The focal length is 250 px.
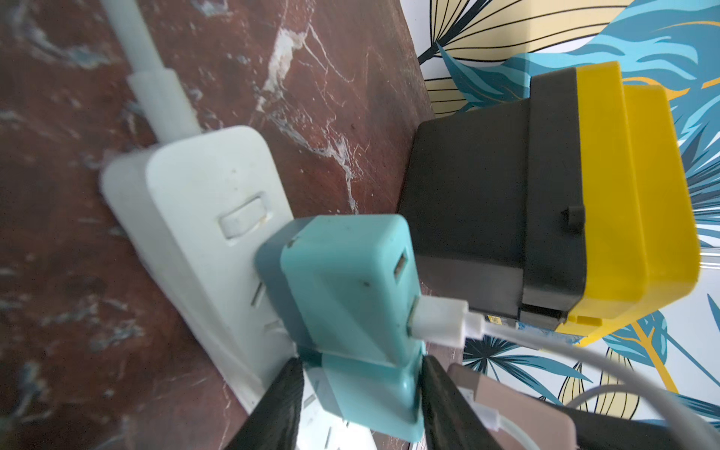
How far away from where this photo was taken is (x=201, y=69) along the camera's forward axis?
9.3 cm

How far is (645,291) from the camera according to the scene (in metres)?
0.129

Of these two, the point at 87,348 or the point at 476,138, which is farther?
the point at 476,138

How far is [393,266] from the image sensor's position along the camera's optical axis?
0.224 feet

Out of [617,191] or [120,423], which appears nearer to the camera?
[120,423]

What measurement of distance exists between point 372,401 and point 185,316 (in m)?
0.071

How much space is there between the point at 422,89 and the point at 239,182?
271mm

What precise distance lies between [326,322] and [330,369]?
0.79 inches

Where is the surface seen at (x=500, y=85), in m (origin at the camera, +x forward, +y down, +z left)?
(0.322, -0.166, -0.181)

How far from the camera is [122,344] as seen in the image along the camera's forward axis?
0.252 ft

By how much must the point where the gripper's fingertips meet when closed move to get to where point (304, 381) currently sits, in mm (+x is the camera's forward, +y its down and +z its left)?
(6, 9, 22)

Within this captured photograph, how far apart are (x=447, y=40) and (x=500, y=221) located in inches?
8.89

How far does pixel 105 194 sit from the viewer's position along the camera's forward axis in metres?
0.069

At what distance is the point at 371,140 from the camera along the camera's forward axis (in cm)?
19.7

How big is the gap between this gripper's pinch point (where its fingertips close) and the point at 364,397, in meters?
0.009

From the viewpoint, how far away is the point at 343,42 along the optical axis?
0.534ft

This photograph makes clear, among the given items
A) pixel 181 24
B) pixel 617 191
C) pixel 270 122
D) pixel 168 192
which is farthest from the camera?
pixel 617 191

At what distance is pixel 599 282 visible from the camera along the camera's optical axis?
13.6 cm

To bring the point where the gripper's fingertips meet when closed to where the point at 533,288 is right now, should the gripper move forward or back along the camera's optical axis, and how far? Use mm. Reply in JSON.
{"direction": "forward", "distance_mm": 62}

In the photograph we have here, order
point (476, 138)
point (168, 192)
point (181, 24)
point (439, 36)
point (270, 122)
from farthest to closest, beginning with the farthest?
point (439, 36) > point (476, 138) > point (270, 122) > point (181, 24) > point (168, 192)

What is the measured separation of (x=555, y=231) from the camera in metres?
0.153

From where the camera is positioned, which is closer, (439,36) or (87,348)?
(87,348)

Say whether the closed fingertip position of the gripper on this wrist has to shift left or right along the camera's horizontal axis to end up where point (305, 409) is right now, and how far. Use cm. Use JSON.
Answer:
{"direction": "left", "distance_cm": 2.2}

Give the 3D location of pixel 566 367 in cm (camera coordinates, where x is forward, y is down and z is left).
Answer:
(53.9, 28.8, -44.6)

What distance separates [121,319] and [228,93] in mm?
83

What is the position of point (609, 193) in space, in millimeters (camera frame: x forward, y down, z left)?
(148, -17, -148)

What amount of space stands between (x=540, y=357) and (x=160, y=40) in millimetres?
758
